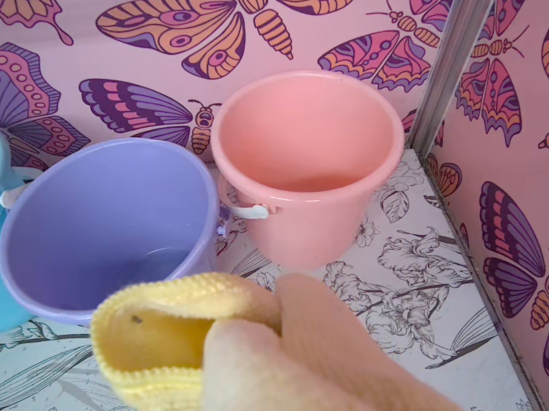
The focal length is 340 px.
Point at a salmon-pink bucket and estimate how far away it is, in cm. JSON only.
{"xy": [306, 133], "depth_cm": 48.3}
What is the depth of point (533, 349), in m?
0.440
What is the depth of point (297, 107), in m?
0.457
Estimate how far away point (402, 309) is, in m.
0.461
